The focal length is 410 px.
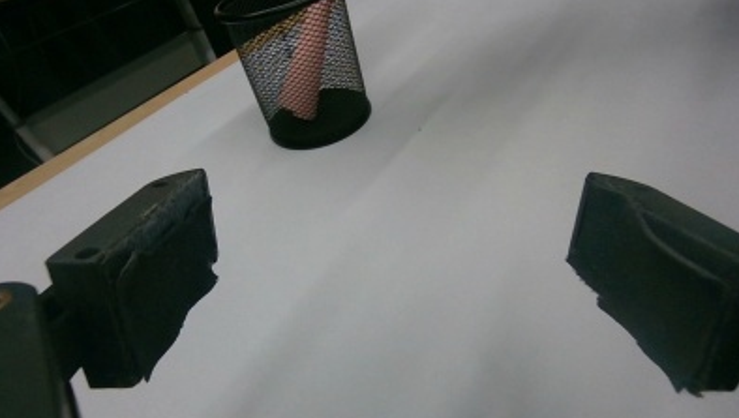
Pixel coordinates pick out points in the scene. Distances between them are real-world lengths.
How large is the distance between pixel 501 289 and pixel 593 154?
4.38 inches

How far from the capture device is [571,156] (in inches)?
9.41

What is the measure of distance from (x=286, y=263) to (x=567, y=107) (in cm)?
21.1

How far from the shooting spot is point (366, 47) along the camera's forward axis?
1.395 ft

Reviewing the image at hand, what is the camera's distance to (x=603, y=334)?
0.523 ft

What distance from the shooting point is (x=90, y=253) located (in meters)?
0.067

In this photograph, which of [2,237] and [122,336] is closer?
[122,336]

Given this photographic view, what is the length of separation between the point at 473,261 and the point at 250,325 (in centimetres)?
11.2

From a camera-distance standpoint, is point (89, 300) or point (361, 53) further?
point (361, 53)

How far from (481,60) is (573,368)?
273 millimetres

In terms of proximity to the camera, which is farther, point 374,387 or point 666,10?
point 666,10

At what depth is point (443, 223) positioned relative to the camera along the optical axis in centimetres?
21.9

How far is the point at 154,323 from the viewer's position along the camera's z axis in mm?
77

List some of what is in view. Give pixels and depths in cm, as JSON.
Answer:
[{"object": "cup", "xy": [306, 70], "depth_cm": 26.7}]

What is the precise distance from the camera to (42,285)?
0.246 meters

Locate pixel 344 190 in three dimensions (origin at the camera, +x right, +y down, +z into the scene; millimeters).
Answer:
(-16, -12, 257)

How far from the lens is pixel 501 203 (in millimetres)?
222

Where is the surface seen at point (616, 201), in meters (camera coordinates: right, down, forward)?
(0.047, -0.001, 0.079)
